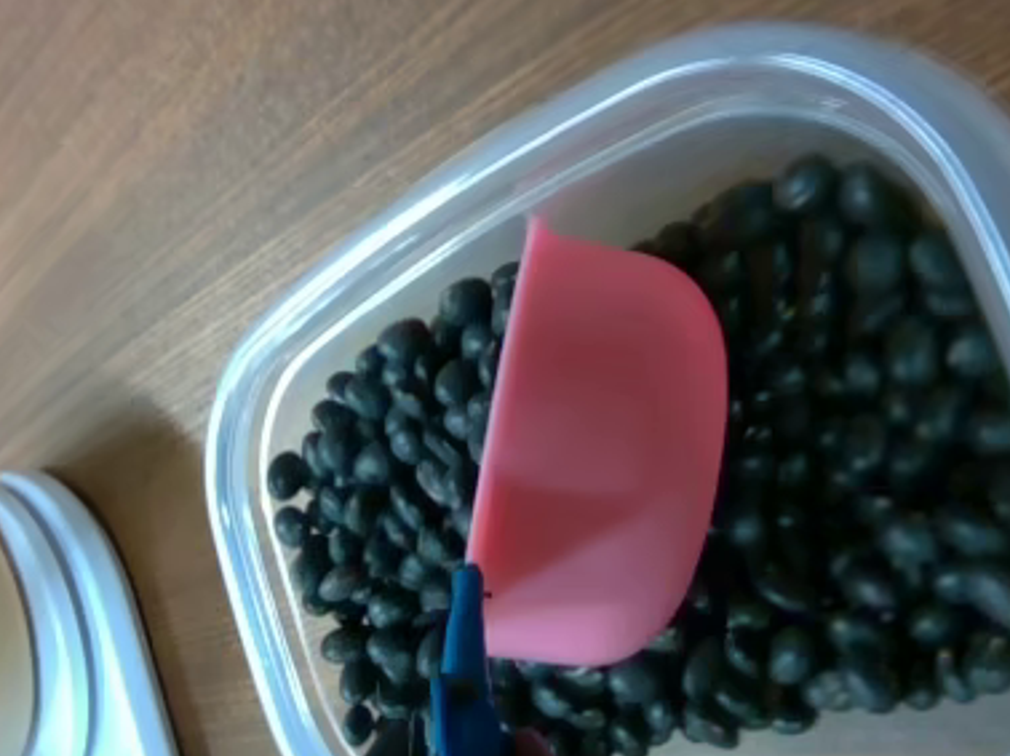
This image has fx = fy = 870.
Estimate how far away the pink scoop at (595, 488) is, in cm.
14.1
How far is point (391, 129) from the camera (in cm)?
24.1
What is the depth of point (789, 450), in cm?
14.4
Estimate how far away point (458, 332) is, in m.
0.163
